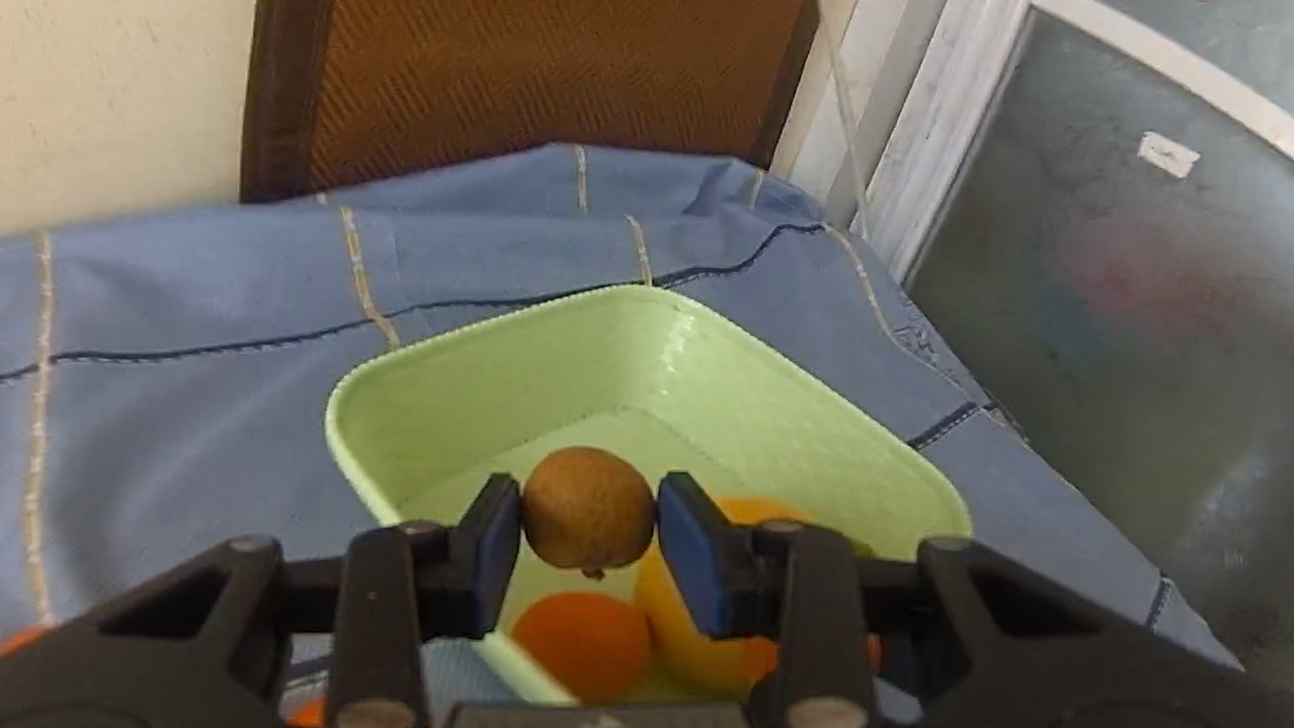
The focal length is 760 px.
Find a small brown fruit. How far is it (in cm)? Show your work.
Position in the image: (589, 508)
Endpoints: (569, 568), (607, 452)
Size in the image = sqrt((607 - 569)^2 + (568 - 452)^2) = 122 px
True size: about 2.4 cm
Depth = focal length * true size / size in the image = 760 * 2.4 / 122 = 15.0 cm
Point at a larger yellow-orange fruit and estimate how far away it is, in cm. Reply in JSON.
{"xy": [720, 666], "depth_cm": 17.9}
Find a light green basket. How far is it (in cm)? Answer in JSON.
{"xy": [640, 375], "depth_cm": 32.3}
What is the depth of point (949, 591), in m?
0.080
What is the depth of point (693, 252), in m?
0.448
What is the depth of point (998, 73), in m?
0.468
